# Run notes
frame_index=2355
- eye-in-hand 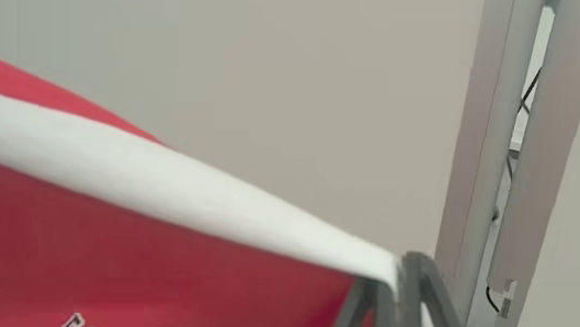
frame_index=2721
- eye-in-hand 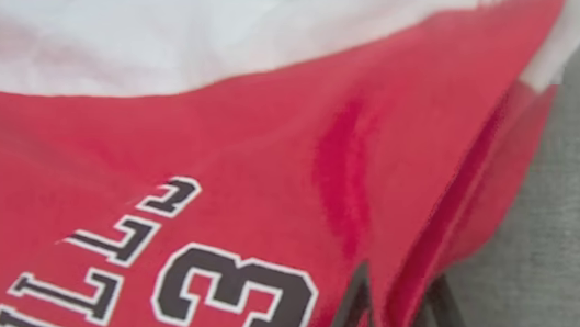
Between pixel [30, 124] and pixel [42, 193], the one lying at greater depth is pixel [30, 124].
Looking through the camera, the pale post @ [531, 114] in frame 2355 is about 13.9 in away.
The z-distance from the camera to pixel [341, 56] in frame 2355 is 16.6 in.
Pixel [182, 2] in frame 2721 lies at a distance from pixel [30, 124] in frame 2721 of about 2.5 in.
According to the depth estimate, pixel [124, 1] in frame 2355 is 20.9 in from the camera.
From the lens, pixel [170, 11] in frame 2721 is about 6.7 in away.
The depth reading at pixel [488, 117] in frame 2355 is 14.5 in.
